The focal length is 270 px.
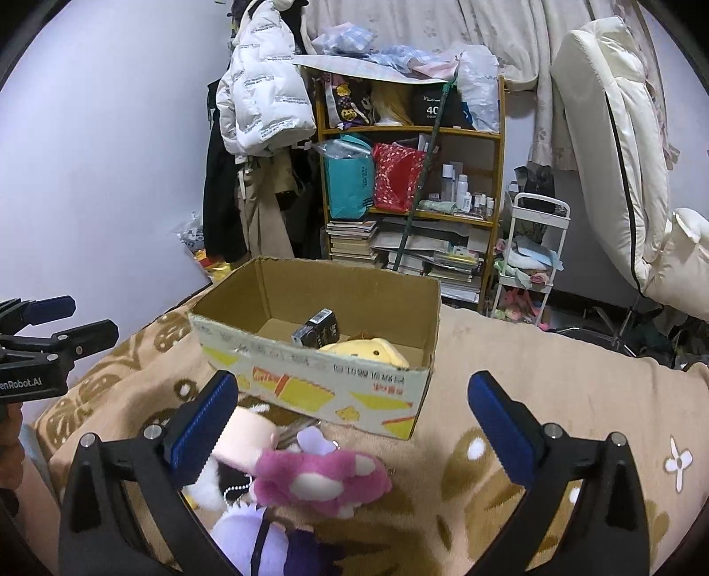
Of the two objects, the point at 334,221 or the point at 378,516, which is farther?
the point at 334,221

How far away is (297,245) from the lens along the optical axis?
122.1cm

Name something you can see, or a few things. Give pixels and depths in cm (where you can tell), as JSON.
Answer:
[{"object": "cardboard box", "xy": [319, 390], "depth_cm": 23.5}, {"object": "pink plush", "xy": [319, 481], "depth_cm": 17.5}, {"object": "yellow plush", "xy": [368, 352]}]

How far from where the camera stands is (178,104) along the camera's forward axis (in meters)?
0.829

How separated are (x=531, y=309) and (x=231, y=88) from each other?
1.452 meters

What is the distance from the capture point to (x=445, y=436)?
0.820ft

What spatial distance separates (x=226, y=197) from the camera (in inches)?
38.08

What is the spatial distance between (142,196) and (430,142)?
116.4 centimetres

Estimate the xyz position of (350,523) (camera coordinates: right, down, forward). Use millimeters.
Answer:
(-2, 202, 178)

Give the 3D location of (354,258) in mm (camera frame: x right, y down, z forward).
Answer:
(6, -152, 1147)

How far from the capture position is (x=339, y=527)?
175 millimetres

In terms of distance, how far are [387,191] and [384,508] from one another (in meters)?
0.976

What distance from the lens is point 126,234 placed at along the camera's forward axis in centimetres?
84.0

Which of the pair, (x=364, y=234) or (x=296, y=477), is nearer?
(x=296, y=477)

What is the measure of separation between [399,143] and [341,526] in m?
1.053

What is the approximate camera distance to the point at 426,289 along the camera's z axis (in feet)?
1.002

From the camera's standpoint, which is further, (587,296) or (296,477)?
(587,296)

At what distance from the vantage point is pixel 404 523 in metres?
0.174
